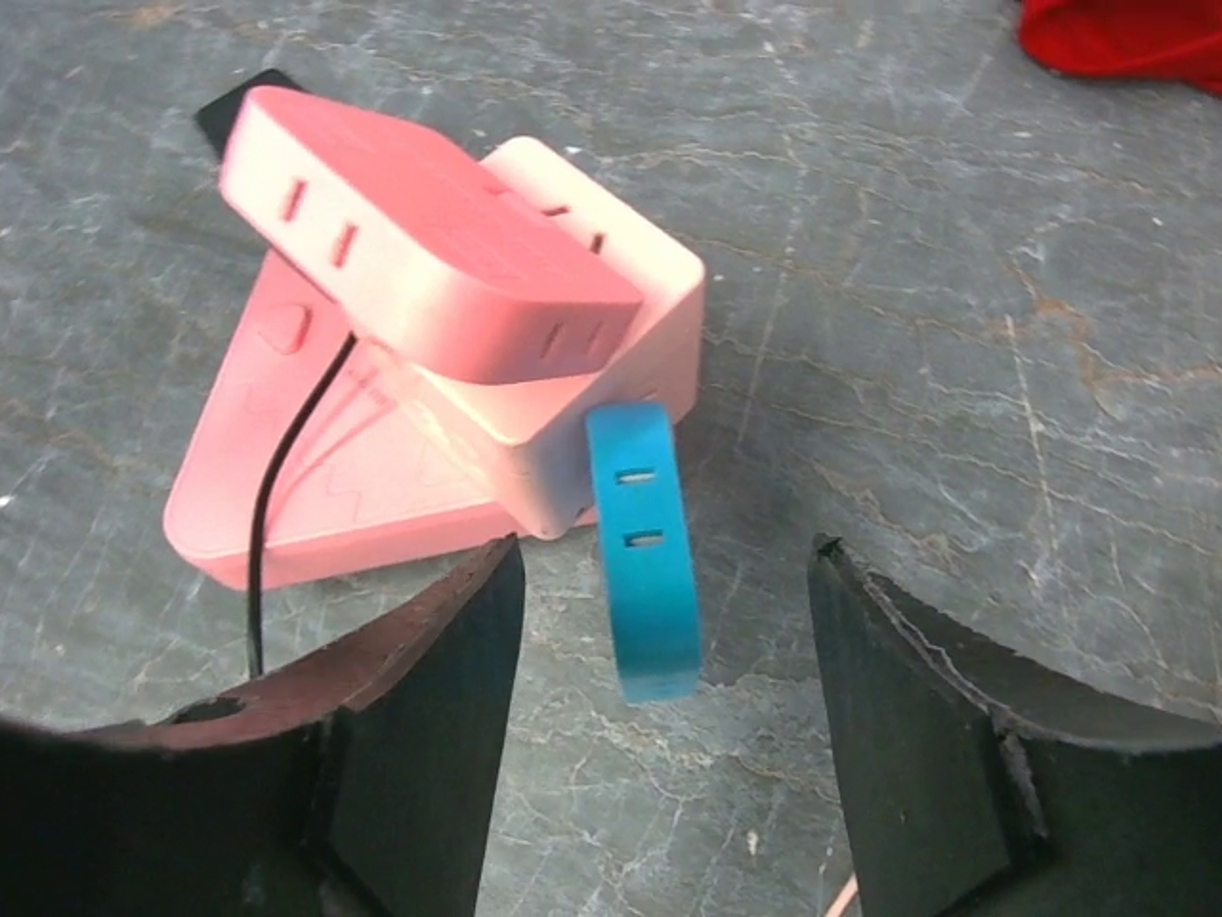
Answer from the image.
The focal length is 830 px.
the adapter size along longest axis - 5.8 cm.
the adapter physical width - 1.6 cm.
the adapter z-depth - 15.1 cm.
